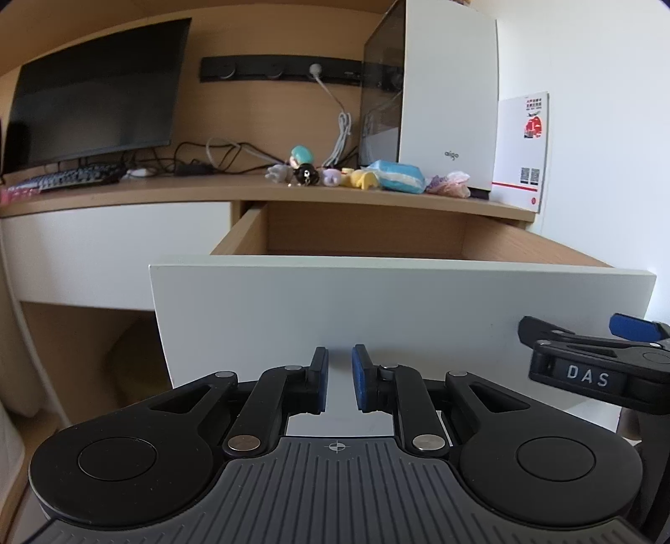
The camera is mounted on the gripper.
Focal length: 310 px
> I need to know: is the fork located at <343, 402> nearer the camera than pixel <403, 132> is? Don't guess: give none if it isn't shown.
none
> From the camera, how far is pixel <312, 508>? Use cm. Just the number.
4.3
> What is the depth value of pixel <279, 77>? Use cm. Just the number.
76.8
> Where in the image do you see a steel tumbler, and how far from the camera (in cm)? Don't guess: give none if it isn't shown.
none
